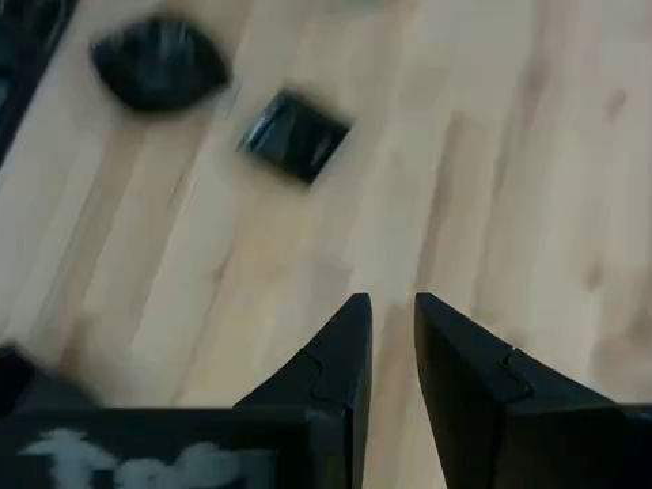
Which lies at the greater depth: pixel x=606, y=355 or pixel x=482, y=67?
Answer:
Pixel x=482, y=67.
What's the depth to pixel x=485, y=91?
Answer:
13.3 inches.
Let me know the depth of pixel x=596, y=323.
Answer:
11.6 inches.
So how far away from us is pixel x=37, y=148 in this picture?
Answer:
13.6 inches.
